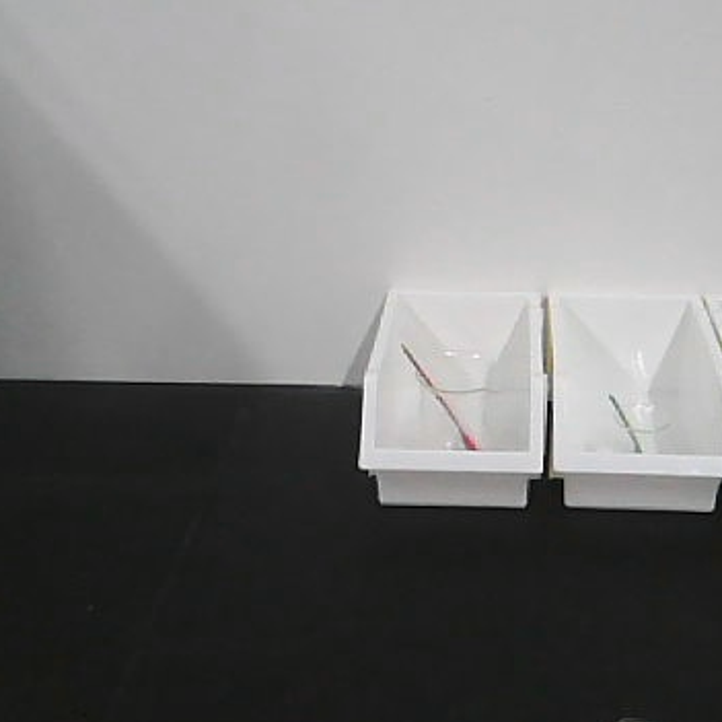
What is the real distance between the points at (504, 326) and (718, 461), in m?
0.278
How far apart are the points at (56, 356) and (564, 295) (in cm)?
54.5
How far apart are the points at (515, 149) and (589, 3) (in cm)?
14.9
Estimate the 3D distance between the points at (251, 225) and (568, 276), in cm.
32.0
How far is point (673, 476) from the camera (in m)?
0.842
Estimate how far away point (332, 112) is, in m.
0.956
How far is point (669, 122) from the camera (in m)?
0.950
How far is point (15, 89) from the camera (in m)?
0.967
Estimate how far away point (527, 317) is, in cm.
101.5
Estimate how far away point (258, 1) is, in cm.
92.2
